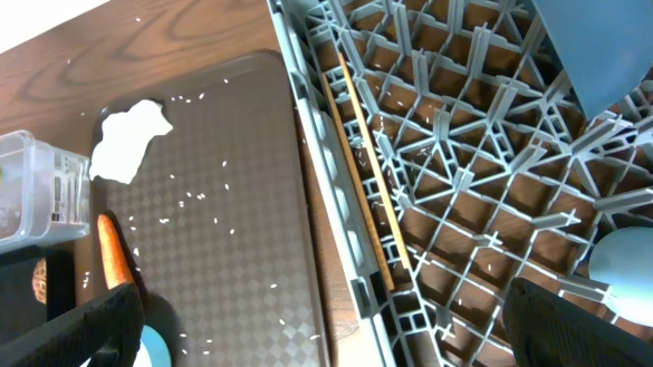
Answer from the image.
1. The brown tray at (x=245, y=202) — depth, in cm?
42.5
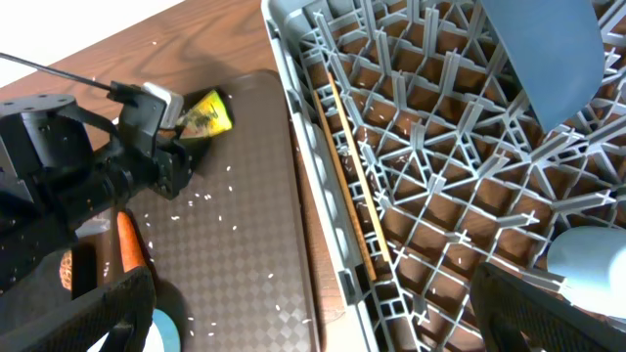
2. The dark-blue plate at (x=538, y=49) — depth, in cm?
19.3
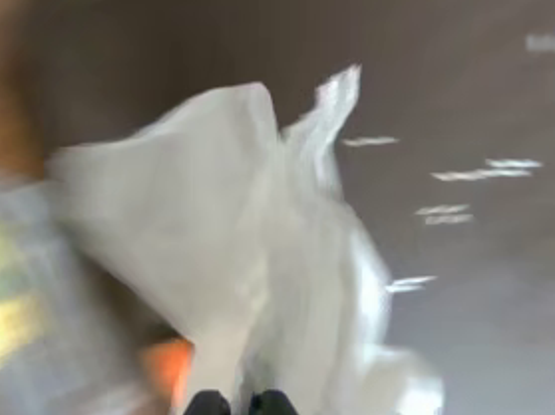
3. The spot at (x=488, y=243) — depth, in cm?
24.9
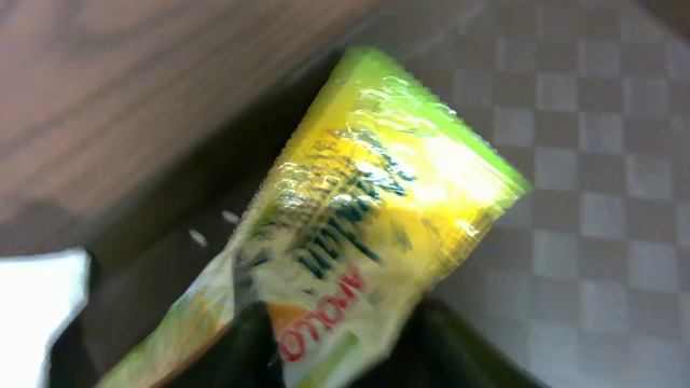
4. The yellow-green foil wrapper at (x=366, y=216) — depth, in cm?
8.4
